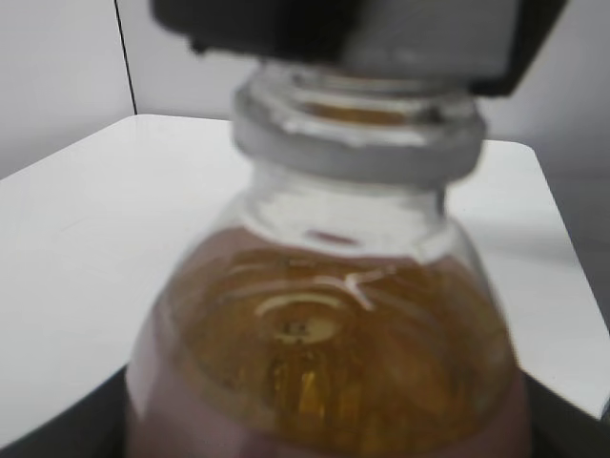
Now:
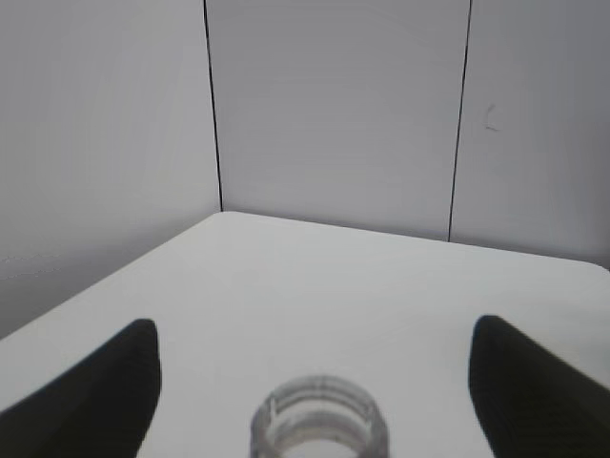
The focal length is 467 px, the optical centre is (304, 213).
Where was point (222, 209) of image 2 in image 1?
[136, 112]
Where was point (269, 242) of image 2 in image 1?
[190, 140]
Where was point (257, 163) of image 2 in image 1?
[171, 56]
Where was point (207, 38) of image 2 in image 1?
out of view
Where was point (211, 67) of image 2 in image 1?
out of view
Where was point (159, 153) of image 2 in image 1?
[51, 40]
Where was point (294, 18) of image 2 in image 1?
out of view
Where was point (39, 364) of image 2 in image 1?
out of view
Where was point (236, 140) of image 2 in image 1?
[145, 29]
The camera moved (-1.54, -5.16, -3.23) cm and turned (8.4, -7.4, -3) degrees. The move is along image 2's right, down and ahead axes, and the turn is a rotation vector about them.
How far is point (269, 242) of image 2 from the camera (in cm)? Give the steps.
In image 1: (190, 140)
Lens distortion: small
Corrected for the turn = (190, 140) rotated by (-8.4, 7.4, 3) degrees = (255, 206)
Disparity in y = 206 - 242 = -36 px
Pixels from centre = 206 - 213 = -7 px
Depth = (focal length × move down - pixels from centre × move ahead) / disparity = (467 × (-5.16) - (-7) × (-3.23)) / (-36) = (-2409.72 - 22.61) / (-36) = -2432.33 / (-36) = 67.6 cm
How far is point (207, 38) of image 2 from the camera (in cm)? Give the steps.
In image 1: out of view, so can't triangulate
Estimated depth ≈ 73.8 cm
